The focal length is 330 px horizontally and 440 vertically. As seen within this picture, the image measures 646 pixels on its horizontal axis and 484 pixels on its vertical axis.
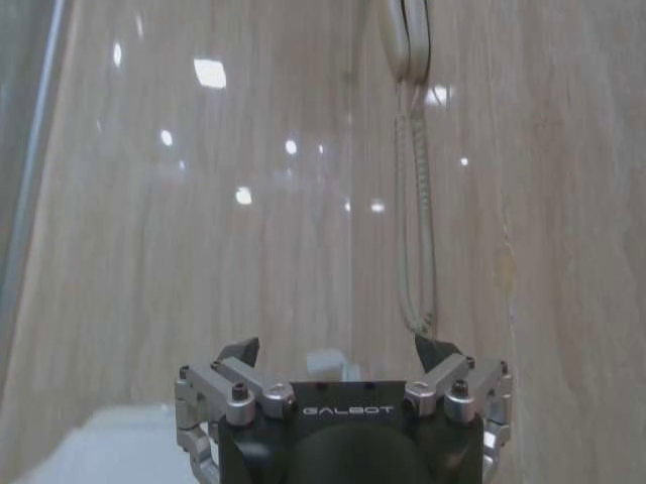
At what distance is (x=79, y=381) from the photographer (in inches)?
27.98

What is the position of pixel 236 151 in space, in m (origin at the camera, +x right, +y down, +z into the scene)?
(-0.233, -0.189, 0.836)

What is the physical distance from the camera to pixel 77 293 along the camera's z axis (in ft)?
2.443

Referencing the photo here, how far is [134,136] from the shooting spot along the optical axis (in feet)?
2.682

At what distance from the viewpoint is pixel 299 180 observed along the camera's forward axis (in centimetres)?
83.9

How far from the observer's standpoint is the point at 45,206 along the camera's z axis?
77.1cm

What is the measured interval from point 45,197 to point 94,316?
0.837 ft

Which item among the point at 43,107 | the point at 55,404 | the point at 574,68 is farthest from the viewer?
the point at 43,107

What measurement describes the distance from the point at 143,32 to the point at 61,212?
0.411 meters

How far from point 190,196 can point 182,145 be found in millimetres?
106

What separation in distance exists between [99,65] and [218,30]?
31.3cm

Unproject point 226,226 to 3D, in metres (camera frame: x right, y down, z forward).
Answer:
(-0.247, -0.044, 0.799)

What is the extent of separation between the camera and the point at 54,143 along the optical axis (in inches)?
31.42

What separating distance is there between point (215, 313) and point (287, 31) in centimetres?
61.8

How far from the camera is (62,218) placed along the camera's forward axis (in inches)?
30.29

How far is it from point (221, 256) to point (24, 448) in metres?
0.496

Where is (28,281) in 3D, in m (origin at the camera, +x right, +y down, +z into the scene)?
(-0.682, 0.053, 0.738)

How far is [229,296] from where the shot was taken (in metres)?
0.766

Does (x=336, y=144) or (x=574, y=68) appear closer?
(x=574, y=68)

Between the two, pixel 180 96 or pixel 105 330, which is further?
pixel 180 96

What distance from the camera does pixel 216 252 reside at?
30.93 inches

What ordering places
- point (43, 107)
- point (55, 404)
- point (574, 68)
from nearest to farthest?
point (574, 68)
point (55, 404)
point (43, 107)
